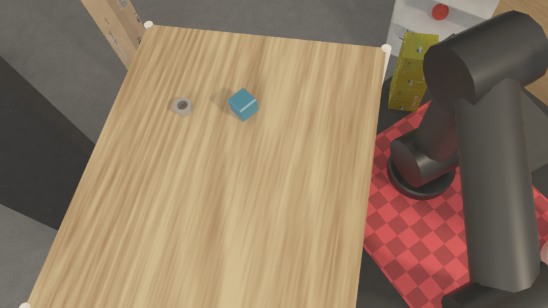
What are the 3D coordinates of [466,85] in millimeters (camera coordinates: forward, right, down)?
(516, 244, -87)

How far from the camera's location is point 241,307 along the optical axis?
0.31m

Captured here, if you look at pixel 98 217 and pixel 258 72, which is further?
pixel 258 72

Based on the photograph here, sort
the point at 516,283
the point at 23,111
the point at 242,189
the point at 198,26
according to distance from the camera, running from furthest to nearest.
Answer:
the point at 198,26 > the point at 23,111 > the point at 516,283 > the point at 242,189

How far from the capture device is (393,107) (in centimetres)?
96.1

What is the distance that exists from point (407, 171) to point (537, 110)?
0.37 metres

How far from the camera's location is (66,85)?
2.29 m

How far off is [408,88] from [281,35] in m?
1.53

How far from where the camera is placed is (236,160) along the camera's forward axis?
0.36m

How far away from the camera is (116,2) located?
5.174 ft

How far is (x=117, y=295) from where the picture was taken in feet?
1.06

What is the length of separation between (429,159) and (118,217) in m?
0.58

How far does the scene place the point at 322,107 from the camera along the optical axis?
380 mm

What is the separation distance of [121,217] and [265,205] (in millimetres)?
125

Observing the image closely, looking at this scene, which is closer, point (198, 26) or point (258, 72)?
point (258, 72)

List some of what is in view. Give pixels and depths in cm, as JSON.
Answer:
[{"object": "box", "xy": [410, 72], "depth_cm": 83.8}, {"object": "block", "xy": [243, 104], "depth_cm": 36.7}, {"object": "nut", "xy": [182, 103], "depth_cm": 39.2}]

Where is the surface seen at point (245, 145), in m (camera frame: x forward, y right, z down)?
(0.370, -0.026, -0.008)

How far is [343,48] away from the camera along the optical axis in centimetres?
40.8
